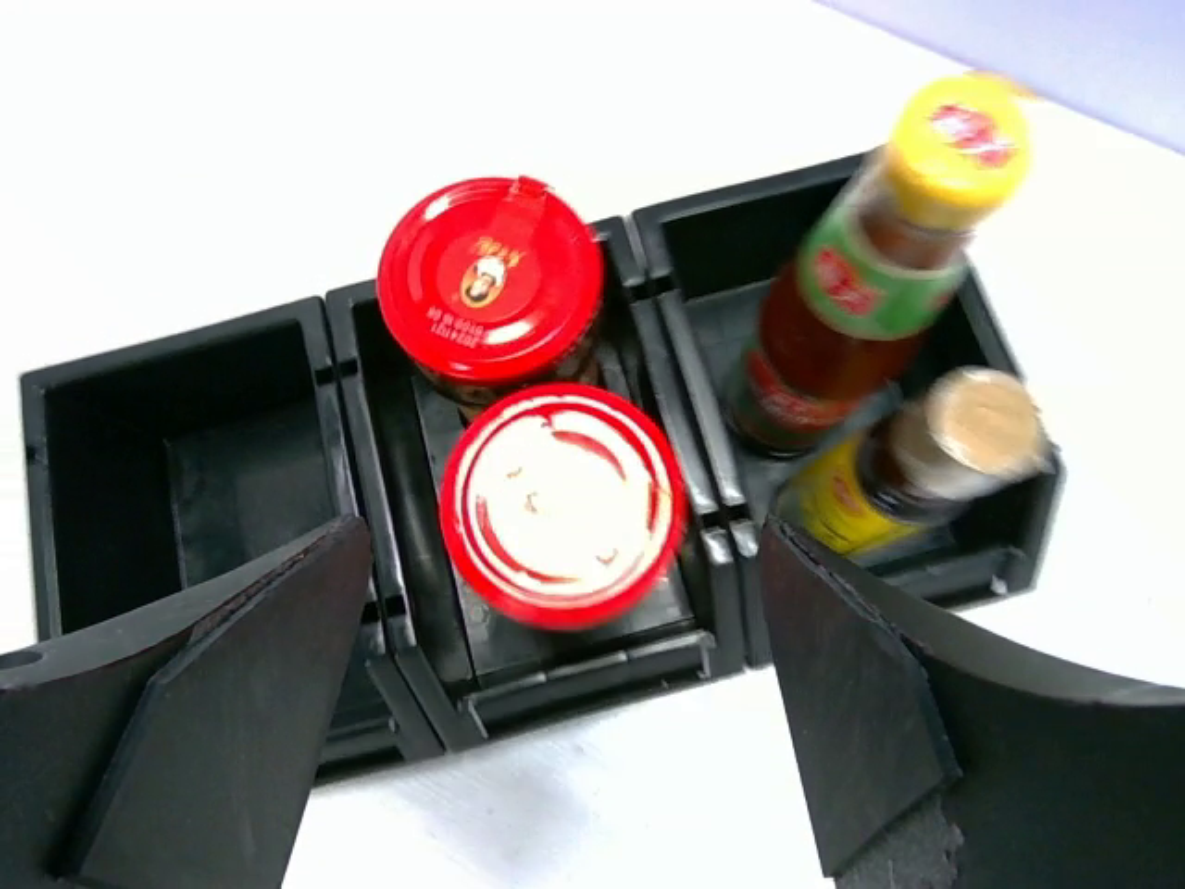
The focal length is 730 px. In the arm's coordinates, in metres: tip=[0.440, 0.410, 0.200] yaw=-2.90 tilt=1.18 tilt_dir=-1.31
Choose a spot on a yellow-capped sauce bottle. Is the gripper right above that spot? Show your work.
Yellow-capped sauce bottle: pixel (954, 139)
Spot straight below the gripper: (576, 565)
Error right in the image: about 0.083 m
Error up in the image: about 0.082 m
Image right, in the arm's axes = (cos(yaw), sin(yaw)) = (cos(-2.90), sin(-2.90)) = (-0.971, -0.239)
Image up, in the arm's axes = (-sin(yaw), cos(yaw)) = (0.239, -0.971)
Move = error right * image right + error up * image up = 0.083 * (-0.971, -0.239) + 0.082 * (0.239, -0.971) = (-0.061, -0.099) m
Target = tip + move = (0.440, 0.410) + (-0.061, -0.099) = (0.379, 0.311) m
Distance to move = sqrt((-0.061)^2 + (-0.099)^2) = 0.116 m
Lined up (within 0.02 m)? 0.116 >= 0.02, so no
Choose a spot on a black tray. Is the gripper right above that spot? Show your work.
Black tray: pixel (186, 473)
Spot straight below the gripper: (576, 565)
Error right in the image: about -0.195 m
Error up in the image: about 0.061 m
Image right, in the arm's axes = (cos(yaw), sin(yaw)) = (cos(-2.90), sin(-2.90)) = (-0.971, -0.239)
Image up, in the arm's axes = (-sin(yaw), cos(yaw)) = (0.239, -0.971)
Move = error right * image right + error up * image up = -0.195 * (-0.971, -0.239) + 0.061 * (0.239, -0.971) = (0.204, -0.013) m
Target = tip + move = (0.440, 0.410) + (0.204, -0.013) = (0.644, 0.397) m
Distance to move = sqrt(0.204^2 + (-0.013)^2) = 0.204 m
Lined up (within 0.02 m)? 0.204 >= 0.02, so no
